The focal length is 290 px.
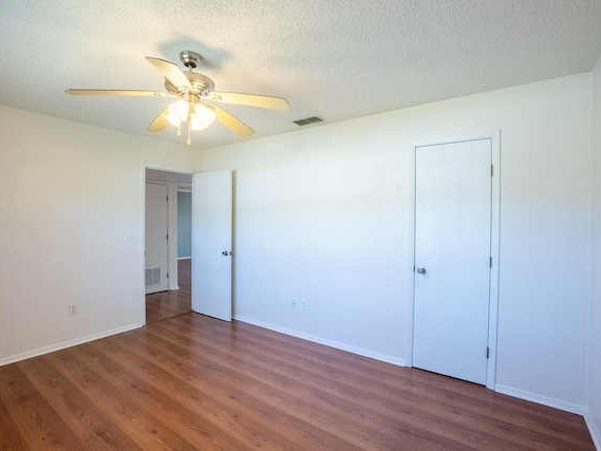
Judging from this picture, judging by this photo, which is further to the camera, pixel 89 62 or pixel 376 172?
pixel 376 172

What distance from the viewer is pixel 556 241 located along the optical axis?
212 centimetres

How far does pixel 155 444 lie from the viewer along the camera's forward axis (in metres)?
1.85

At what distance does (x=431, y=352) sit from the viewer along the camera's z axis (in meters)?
2.68

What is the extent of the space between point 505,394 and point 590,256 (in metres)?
1.25

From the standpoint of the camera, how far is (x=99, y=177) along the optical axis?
353 cm

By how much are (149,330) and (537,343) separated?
4.08 meters

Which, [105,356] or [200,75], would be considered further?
[105,356]

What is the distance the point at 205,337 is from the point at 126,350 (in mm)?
805

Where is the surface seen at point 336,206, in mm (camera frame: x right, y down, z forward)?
(401, -209, 3233)

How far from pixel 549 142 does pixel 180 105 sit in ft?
8.60

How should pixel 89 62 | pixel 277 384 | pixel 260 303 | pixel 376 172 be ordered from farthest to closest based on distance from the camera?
pixel 260 303
pixel 376 172
pixel 277 384
pixel 89 62

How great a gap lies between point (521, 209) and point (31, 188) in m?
4.53

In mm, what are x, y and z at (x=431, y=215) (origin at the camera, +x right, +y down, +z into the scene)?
(1204, -87, 2654)

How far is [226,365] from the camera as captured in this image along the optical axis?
9.31 feet

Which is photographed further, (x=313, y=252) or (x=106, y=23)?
(x=313, y=252)

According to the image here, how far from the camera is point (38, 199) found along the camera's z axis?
310 centimetres

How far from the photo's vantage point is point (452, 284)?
256cm

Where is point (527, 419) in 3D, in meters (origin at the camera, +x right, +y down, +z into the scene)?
(1.60, 1.36, 2.01)

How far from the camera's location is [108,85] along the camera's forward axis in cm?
234

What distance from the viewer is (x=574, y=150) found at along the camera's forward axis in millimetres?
2068

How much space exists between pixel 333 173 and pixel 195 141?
2069 mm

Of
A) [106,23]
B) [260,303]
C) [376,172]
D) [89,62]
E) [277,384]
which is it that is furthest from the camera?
[260,303]
